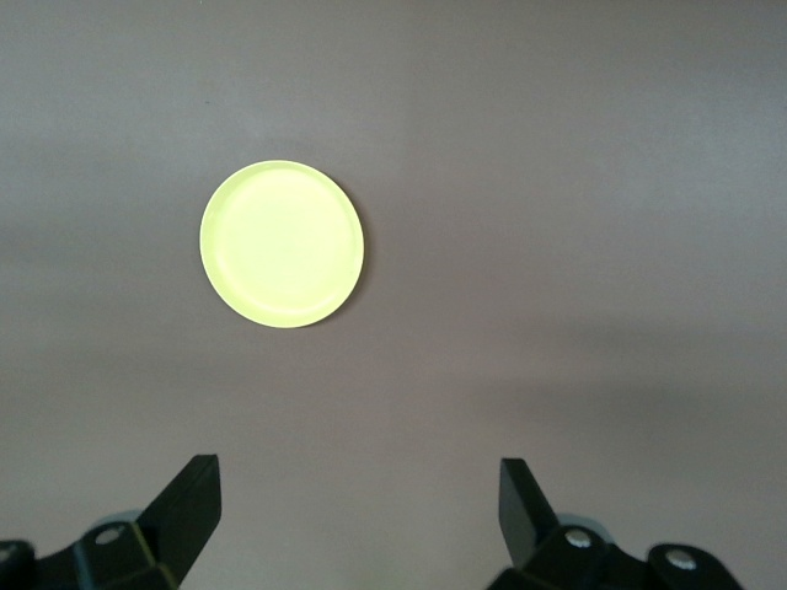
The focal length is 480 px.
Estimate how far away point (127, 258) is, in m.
0.56
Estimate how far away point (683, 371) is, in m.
0.53
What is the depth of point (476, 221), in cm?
52.2
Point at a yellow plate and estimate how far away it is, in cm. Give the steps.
Location: (279, 232)
Opposite edges: (282, 161), (282, 327)
Apparent size = 327 - 161 = 166 px
True size ~ 18.5 cm
Depth = focal length * true size / apparent size = 480 * 18.5 / 166 = 53.5 cm
